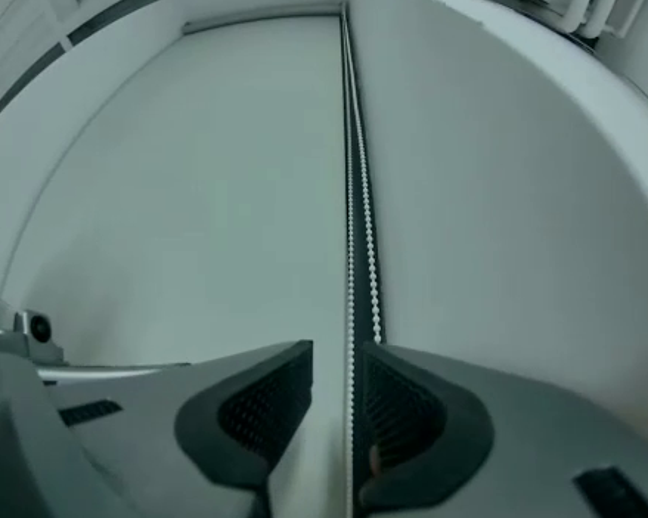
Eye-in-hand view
Operator: Does the spot at pixel (267, 298) lie beyond 12 centimeters of the camera?
Robot: yes
Operator: Distance of the spot at pixel (272, 312) from camera < 15 centimeters?
Robot: no
Operator: Which of these is closer to the viewer: the spot at pixel (166, 53) or the spot at pixel (124, 216)?
Robot: The spot at pixel (124, 216).
Operator: What's the z-distance of the spot at pixel (307, 320) from the camera? (in cm)
Robot: Close to 22.8 centimeters.
